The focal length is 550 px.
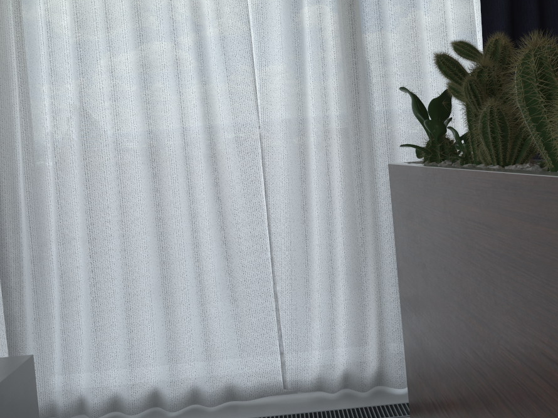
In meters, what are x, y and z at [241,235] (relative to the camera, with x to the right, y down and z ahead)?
(-0.15, 0.11, 2.31)

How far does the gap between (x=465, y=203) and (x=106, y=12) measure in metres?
1.78

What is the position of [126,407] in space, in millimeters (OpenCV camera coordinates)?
(-620, 807, 2337)

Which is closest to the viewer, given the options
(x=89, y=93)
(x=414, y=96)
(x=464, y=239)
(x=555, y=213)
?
(x=555, y=213)

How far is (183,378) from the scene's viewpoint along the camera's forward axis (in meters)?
2.34

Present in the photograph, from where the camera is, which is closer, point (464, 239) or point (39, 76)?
point (464, 239)

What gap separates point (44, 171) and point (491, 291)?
193cm

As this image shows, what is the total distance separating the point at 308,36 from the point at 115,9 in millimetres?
801

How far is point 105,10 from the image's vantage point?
2.18 metres

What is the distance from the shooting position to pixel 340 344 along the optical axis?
2355mm

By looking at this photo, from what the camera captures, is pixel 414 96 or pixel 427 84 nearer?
pixel 414 96

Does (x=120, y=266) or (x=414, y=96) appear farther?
(x=120, y=266)

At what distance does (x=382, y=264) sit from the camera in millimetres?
2328

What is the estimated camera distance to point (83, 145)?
2.21 meters

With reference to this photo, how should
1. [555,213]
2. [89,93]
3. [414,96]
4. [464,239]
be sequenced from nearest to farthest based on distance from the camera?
[555,213] → [464,239] → [414,96] → [89,93]

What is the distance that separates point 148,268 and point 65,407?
65 centimetres

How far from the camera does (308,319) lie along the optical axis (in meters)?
2.30

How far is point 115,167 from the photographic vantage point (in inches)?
88.6

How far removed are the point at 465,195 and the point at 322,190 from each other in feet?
4.43

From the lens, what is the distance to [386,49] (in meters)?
2.23

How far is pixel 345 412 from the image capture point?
2234 mm

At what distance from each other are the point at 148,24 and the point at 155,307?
3.81 feet

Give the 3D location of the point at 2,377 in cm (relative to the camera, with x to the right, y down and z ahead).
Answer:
(-72, 44, 149)
